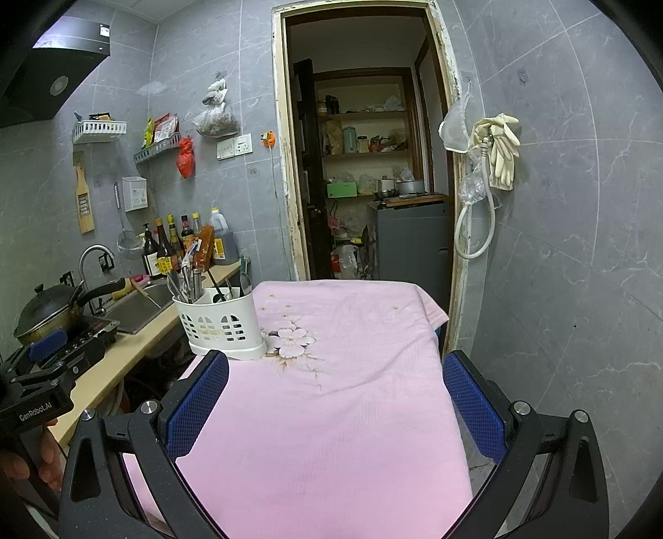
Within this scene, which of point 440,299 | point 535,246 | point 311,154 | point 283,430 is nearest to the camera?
point 283,430

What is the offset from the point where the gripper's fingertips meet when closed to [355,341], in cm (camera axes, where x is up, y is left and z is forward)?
(-8.2, -4.2, 35.0)

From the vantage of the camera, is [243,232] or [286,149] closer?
[286,149]

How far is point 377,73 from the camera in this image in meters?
1.637

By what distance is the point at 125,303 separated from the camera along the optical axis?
761mm

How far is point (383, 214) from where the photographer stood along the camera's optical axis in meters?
1.298

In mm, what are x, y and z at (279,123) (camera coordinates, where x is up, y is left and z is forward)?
(627, 216, 867)

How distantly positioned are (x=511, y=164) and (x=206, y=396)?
922 mm

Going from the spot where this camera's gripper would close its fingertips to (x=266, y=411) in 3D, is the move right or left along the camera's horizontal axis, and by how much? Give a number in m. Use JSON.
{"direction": "left", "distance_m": 0.101}

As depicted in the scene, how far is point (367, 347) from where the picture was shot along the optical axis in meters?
0.459

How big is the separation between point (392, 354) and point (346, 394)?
0.121 m

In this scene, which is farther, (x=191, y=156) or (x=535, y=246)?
(x=191, y=156)

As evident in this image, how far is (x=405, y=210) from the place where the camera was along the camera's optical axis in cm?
128.7

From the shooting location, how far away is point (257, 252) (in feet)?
3.554

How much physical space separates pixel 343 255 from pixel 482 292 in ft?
3.813

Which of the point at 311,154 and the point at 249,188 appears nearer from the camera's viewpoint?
the point at 249,188

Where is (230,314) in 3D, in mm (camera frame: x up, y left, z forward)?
(-60, 179, 417)

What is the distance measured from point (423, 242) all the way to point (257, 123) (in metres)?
1.035

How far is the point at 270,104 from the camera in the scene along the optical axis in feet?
2.736

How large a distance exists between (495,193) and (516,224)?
0.453 ft

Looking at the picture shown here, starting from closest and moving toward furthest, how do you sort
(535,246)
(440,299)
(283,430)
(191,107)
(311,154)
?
(283,430)
(535,246)
(191,107)
(440,299)
(311,154)

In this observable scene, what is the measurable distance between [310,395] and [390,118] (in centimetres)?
230.9

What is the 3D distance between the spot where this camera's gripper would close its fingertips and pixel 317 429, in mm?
237

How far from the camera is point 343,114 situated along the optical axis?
6.081 ft

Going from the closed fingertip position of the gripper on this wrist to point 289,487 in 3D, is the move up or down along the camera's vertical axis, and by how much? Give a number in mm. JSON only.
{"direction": "down", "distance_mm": 200}

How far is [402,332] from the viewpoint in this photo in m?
0.491

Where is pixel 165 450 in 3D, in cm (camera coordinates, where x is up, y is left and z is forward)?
(-5.0, 4.9, 5.0)
